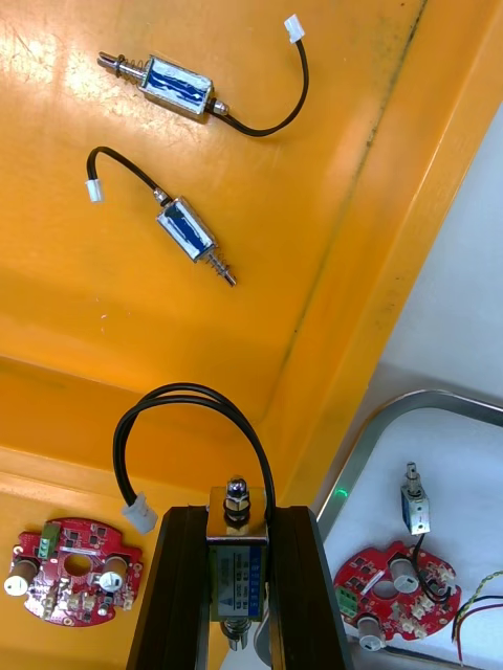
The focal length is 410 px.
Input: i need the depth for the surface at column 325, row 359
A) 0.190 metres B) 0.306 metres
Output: A
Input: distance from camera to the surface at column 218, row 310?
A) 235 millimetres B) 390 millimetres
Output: A
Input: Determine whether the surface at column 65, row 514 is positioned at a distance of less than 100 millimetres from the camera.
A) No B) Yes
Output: A
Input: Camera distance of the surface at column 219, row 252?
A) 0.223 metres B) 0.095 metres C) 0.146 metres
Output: A
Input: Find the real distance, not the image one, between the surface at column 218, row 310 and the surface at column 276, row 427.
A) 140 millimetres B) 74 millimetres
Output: B
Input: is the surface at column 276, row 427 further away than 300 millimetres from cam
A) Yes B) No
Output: B
